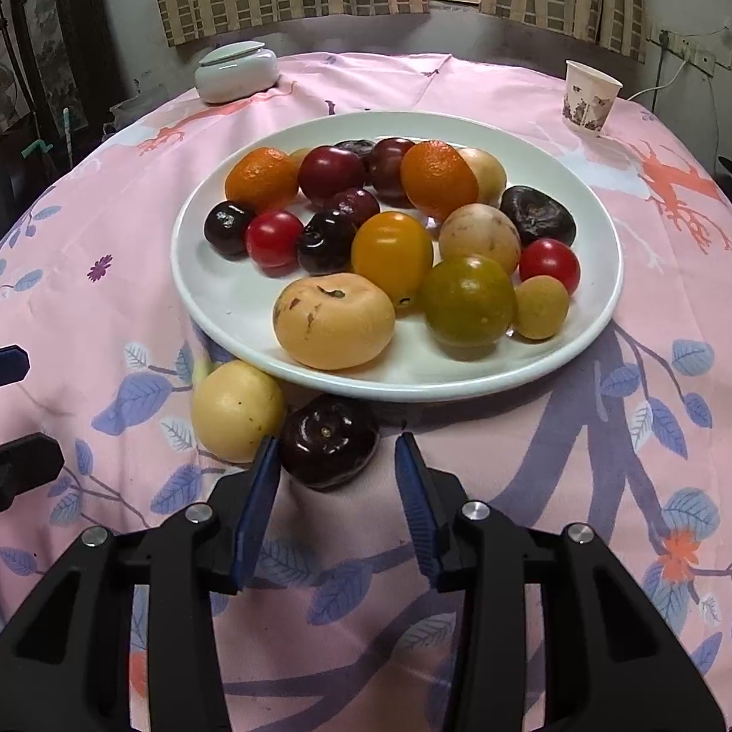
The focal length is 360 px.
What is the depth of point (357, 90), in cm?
38.8
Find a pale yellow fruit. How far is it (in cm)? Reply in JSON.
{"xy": [237, 409], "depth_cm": 11.7}
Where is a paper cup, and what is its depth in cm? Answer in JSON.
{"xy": [588, 101], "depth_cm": 25.5}
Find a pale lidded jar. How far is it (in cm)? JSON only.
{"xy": [237, 74], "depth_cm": 40.4}
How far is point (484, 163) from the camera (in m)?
0.184
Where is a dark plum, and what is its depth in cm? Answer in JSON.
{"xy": [329, 447], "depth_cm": 11.4}
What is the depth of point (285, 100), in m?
0.395
